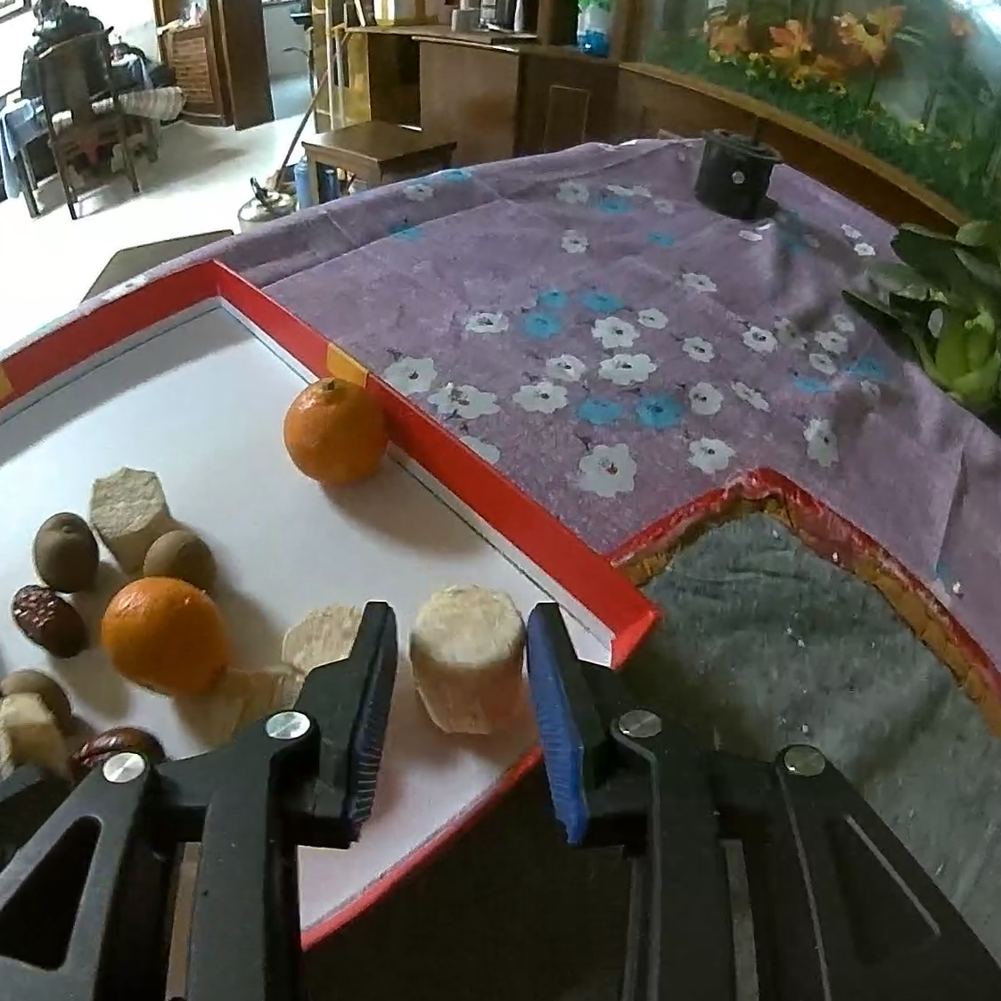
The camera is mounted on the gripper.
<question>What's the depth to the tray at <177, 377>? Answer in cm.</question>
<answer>It's 22.1 centimeters away.</answer>
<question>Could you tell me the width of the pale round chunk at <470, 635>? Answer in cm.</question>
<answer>My estimate is 2.3 centimeters.</answer>
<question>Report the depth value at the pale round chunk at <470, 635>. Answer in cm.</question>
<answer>I'd say 10.8 centimeters.</answer>
